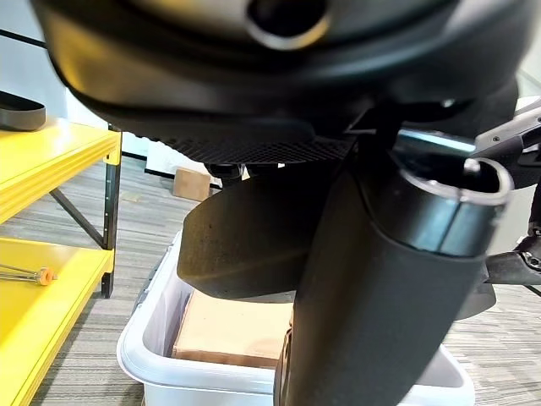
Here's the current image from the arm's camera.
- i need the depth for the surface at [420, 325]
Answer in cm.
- Estimated at 6.3 centimetres.
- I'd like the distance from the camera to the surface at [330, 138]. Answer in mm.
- 67 millimetres, roughly.
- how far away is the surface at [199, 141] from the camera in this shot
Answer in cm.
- Looks like 7.2 centimetres.
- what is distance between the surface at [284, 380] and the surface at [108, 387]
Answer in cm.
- About 84.4 centimetres apart.
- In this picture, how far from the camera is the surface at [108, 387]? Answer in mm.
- 681 millimetres from the camera.
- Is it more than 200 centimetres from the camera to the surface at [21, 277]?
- no
